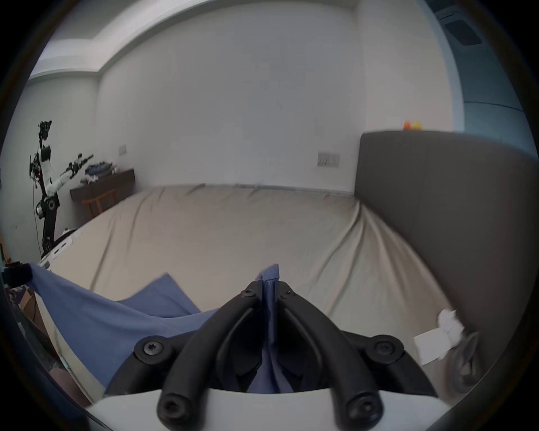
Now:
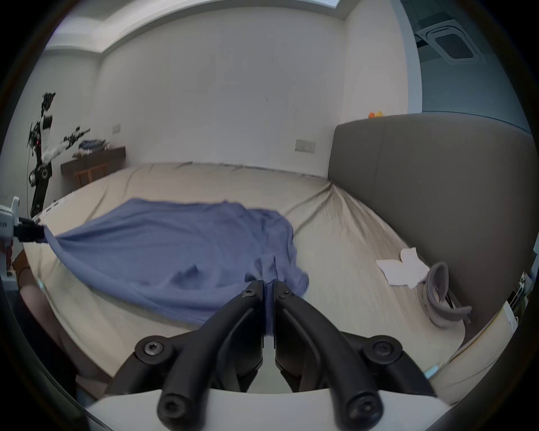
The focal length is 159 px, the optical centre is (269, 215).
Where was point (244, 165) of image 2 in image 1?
[262, 184]
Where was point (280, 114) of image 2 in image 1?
[297, 124]
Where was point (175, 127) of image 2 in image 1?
[183, 147]
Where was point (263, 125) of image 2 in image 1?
[279, 138]
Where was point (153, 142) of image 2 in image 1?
[163, 164]
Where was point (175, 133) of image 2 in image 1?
[184, 153]
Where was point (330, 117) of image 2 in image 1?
[353, 124]
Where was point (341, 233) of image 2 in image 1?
[379, 299]
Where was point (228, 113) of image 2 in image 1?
[238, 128]
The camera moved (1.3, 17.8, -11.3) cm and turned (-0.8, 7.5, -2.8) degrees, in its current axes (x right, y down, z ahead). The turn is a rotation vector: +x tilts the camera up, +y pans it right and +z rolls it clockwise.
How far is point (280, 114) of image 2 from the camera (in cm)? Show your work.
Same point in image 1: (297, 124)
Lens distortion: too large to triangulate
Depth ≈ 118.7 cm
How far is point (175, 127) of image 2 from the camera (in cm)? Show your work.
Same point in image 1: (183, 147)
Lens distortion: too large to triangulate
Depth ≈ 120.8 cm
